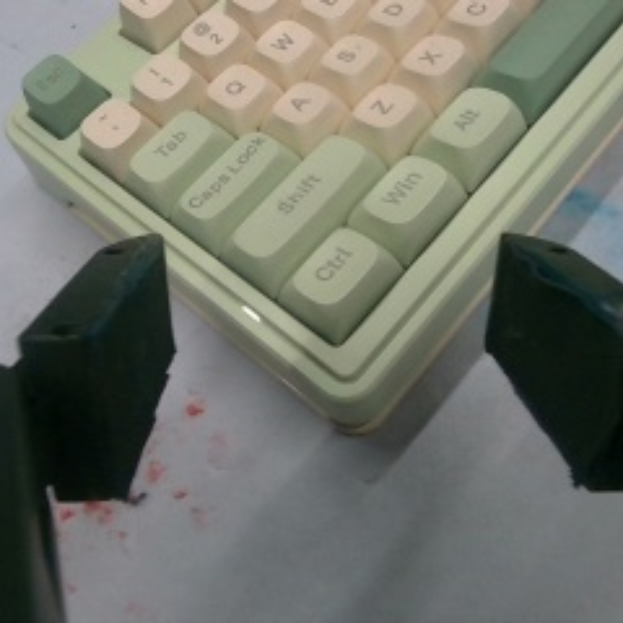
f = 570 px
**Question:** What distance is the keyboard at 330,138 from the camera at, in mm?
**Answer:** about 133 millimetres

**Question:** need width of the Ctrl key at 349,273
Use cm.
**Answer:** about 2.2 centimetres

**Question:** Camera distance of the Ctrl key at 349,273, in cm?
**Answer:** about 11.7 centimetres

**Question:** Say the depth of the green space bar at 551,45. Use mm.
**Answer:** about 132 millimetres

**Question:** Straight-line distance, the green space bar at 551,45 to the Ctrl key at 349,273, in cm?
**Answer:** about 7.6 centimetres

